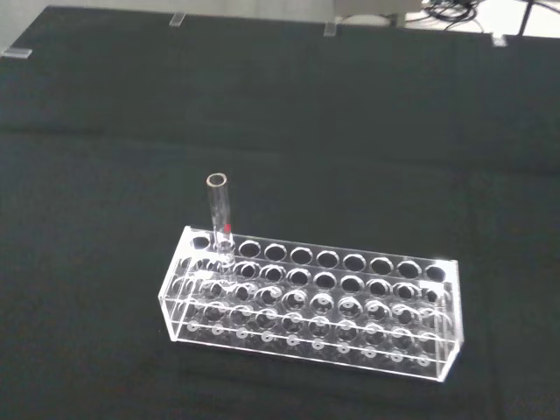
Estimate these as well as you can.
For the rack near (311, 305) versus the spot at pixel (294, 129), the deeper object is the spot at pixel (294, 129).
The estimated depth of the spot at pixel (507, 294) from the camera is 53.9 cm.
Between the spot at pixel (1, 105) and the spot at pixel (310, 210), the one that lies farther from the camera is the spot at pixel (1, 105).
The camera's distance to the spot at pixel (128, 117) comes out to 73.5 cm.
